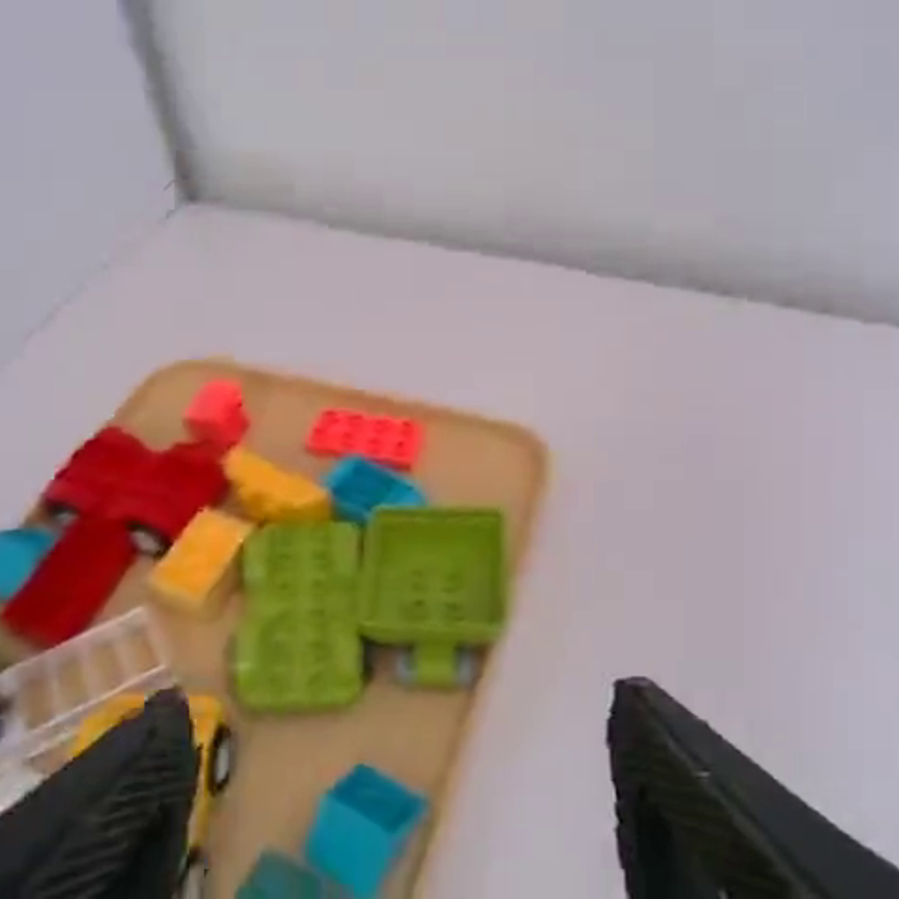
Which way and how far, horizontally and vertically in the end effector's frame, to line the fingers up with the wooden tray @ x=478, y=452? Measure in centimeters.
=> Right 4.5 cm, then down 11.4 cm
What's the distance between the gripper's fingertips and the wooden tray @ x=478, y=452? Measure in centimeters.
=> 33.8 cm
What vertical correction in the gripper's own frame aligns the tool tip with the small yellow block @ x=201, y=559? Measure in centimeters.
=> Down 13.2 cm
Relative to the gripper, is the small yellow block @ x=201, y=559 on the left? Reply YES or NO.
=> YES
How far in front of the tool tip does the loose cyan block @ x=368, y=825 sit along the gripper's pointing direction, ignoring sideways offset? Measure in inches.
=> 4.4 in
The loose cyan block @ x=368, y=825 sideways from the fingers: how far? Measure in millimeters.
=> Left 12 mm
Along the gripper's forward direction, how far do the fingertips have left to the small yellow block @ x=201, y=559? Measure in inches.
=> 9.1 in
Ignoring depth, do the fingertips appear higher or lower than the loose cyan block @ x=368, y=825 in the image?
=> Higher
